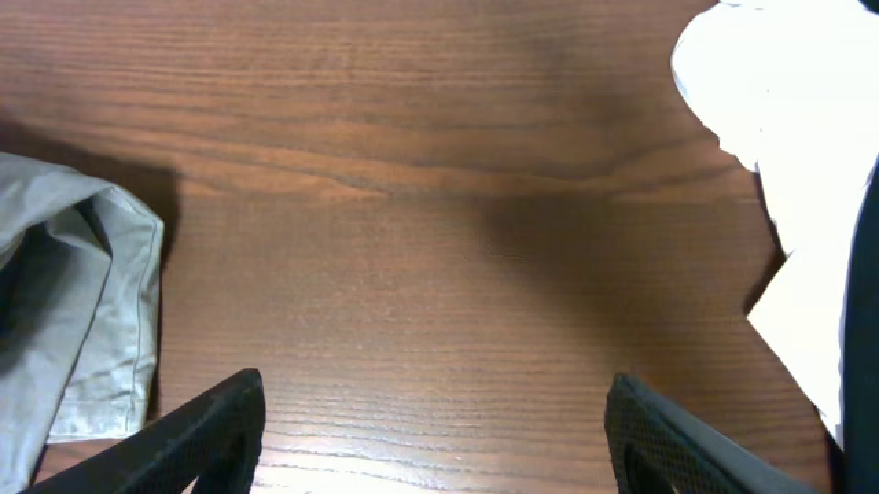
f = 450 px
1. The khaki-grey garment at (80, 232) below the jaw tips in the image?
No.
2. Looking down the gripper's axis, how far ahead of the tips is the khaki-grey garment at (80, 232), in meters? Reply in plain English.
The approach depth from the fingertips to the khaki-grey garment at (80, 232) is about 0.173m.
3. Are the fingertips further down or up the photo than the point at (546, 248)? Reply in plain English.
In the photo, the fingertips appear further down.
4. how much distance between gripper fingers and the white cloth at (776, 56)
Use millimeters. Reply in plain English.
The white cloth at (776, 56) lies roughly 309mm from the fingertips.
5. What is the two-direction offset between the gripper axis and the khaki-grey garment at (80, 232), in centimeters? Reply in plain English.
In the gripper's frame, pointing the fingers straight at the khaki-grey garment at (80, 232) calls for a shift of 21.6cm to the left and 3.3cm down.
